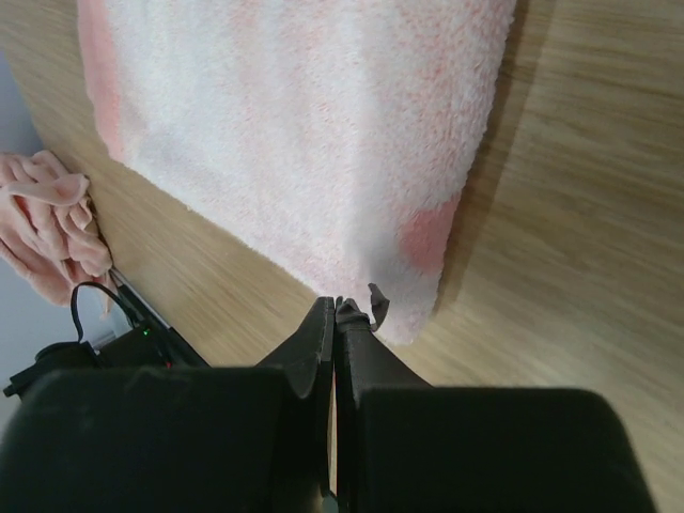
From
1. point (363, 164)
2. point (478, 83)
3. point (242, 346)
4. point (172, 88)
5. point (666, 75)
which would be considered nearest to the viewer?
point (666, 75)

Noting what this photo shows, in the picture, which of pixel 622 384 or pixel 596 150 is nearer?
pixel 596 150

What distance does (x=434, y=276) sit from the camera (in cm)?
15.0

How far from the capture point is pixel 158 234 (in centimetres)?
36.7

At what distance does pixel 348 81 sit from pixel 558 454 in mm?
118

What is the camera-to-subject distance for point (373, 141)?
13.1cm

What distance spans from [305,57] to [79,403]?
0.415 feet

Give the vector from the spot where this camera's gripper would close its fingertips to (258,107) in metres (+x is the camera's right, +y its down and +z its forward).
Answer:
(-0.030, -0.075, 0.011)

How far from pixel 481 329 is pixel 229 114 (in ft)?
0.431

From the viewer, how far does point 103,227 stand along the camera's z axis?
19.90 inches

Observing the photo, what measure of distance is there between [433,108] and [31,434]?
11.0 cm

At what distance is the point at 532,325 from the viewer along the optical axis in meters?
0.137

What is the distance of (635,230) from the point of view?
0.103 metres

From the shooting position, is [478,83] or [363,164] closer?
[478,83]

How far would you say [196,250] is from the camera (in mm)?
321

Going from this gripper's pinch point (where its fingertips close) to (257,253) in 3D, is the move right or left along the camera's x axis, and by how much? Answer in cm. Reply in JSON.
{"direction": "left", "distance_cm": 4.9}

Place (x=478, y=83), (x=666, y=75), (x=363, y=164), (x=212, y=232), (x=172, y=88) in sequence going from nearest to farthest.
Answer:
(x=666, y=75) → (x=478, y=83) → (x=363, y=164) → (x=172, y=88) → (x=212, y=232)

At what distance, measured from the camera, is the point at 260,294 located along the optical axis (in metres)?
0.274

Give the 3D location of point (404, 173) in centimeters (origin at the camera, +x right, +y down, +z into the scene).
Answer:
(1.9, -2.6, 12.9)

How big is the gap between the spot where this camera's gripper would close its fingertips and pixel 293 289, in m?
0.093

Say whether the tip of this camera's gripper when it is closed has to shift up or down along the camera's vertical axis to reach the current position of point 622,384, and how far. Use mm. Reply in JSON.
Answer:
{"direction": "down", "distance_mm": 20}

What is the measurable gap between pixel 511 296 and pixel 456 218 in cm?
3.1

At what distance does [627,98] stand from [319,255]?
119mm

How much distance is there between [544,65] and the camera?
0.331 ft

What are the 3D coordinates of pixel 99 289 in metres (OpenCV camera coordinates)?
(-0.330, 0.045, 0.562)

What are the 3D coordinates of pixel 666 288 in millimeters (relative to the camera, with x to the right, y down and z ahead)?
(81, 8, 104)
